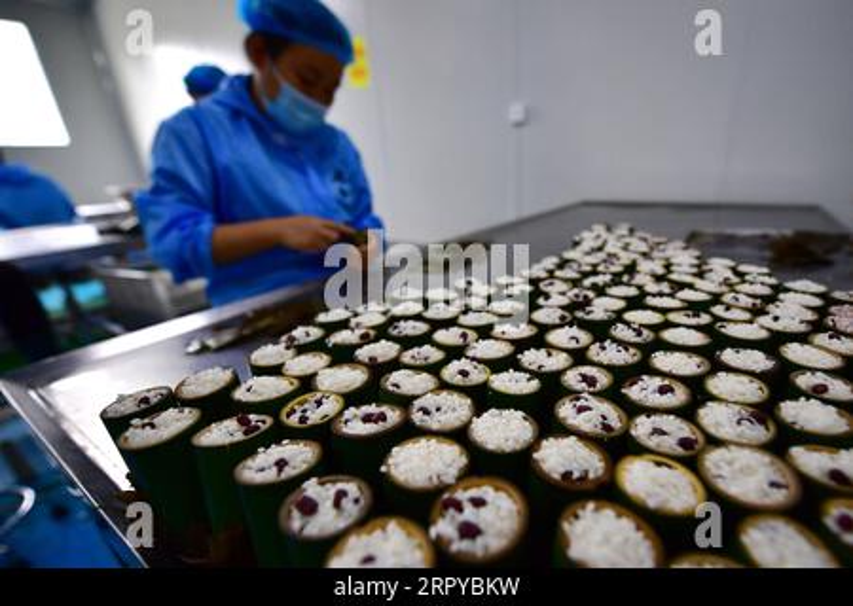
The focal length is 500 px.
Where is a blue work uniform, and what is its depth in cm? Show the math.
Location: (243, 190)
Edges: (137, 199), (366, 180)
Apparent size = sqrt((366 - 137)^2 + (199 - 180)^2) = 230 px
True size ≈ 47.0 cm
Distance from the camera = focal length * true size / apparent size = 500 * 47.0 / 230 = 102.2 cm
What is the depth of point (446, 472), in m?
0.502
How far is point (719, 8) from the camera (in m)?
1.310
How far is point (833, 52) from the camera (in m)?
1.231
